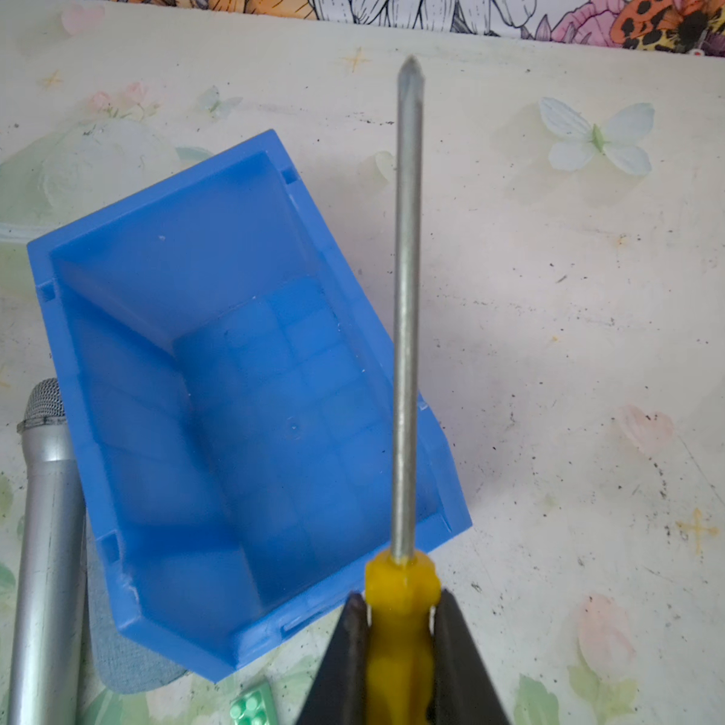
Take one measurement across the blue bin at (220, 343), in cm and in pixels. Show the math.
Physical size ≈ 25.0 cm
Edge pixels: (177, 174), (291, 635)
Apparent size = sqrt((291 - 177)^2 + (635 - 174)^2) = 475 px
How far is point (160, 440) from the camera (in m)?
0.243
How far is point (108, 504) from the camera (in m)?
0.180
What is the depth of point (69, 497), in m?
0.265
